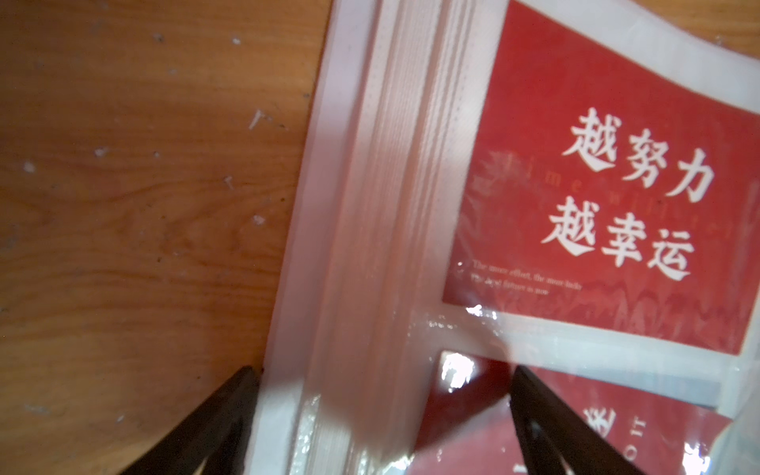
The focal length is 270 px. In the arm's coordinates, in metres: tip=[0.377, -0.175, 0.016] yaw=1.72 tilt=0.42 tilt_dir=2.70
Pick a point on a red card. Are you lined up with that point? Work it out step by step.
Red card: pixel (608, 233)
Where the gripper would land: (381, 382)
Offset right in the picture ≈ 0.086 m
Offset up in the picture ≈ 0.049 m
Picture right, in the arm's axes = (cos(yaw), sin(yaw)) = (cos(1.72), sin(1.72)) = (-0.149, 0.989)
Picture up, in the arm's axes = (-sin(yaw), cos(yaw)) = (-0.989, -0.149)
Move = offset right * picture right + offset up * picture up = 0.086 * (-0.149, 0.989) + 0.049 * (-0.989, -0.149) = (-0.061, 0.078) m
New position = tip + move = (0.377, -0.175) + (-0.061, 0.078) = (0.316, -0.097) m
Length of the move = sqrt((-0.061)^2 + 0.078^2) = 0.099 m
Lined up (within 0.02 m)? 0.099 >= 0.02, so no
